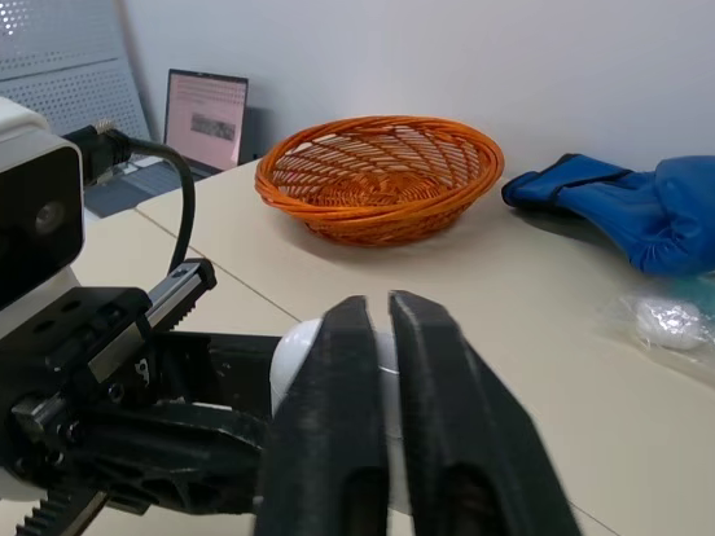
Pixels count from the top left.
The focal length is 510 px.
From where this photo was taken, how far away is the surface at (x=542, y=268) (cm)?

about 50.6cm

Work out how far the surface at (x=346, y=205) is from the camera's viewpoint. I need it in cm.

about 62.1cm

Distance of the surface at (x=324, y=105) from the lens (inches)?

about 34.2in

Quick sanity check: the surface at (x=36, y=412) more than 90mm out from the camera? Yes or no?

yes

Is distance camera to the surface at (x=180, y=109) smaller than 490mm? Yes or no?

no

